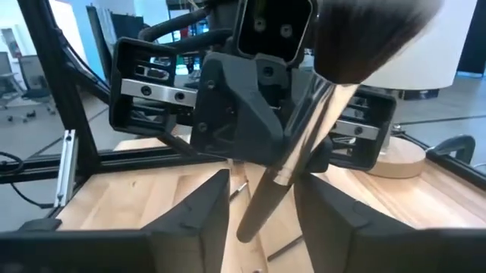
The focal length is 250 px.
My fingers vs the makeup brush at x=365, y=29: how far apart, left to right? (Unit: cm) 2.0 centimetres to the right.
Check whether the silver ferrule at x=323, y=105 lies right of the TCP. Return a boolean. True
